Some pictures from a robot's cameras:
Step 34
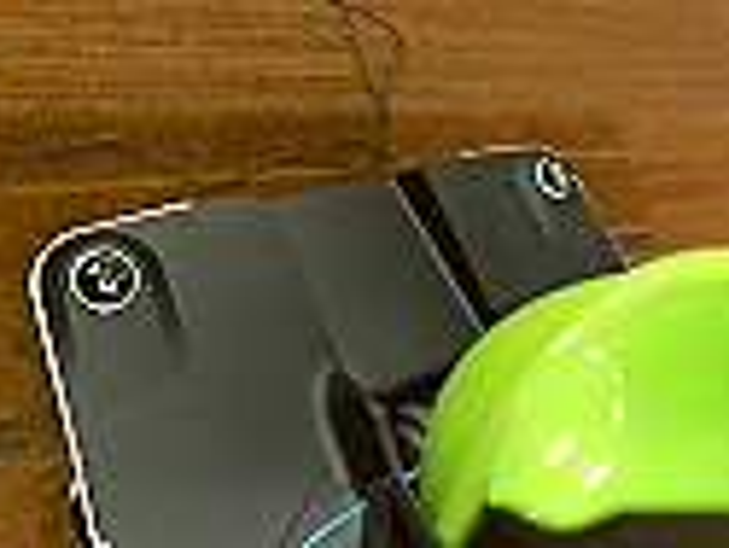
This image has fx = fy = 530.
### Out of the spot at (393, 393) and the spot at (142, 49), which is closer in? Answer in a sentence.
That would be the spot at (393, 393).

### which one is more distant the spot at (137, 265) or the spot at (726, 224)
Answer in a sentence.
The spot at (726, 224) is farther.

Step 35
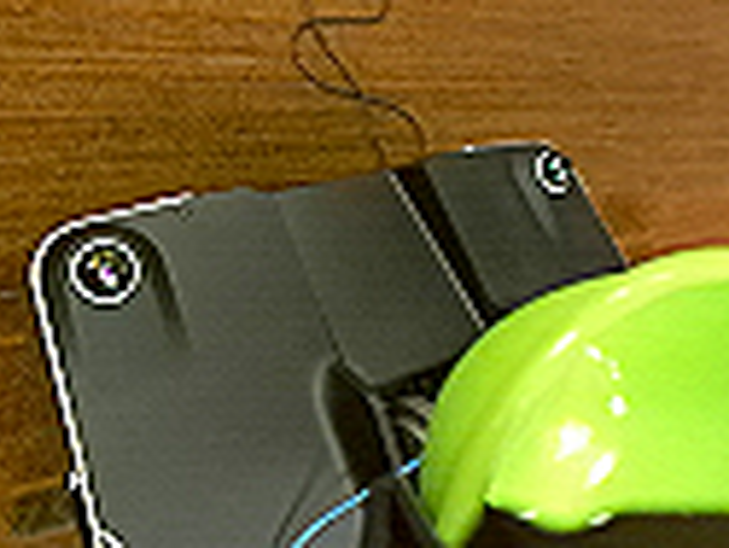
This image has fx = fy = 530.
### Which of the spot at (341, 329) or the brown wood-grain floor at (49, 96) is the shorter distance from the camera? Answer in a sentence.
The spot at (341, 329) is closest.

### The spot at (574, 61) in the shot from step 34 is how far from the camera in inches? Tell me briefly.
Depth: 48 in.

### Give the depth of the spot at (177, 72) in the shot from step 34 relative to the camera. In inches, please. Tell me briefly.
32 in or so.

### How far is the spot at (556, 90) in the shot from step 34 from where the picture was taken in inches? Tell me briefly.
Looks like 46 in.

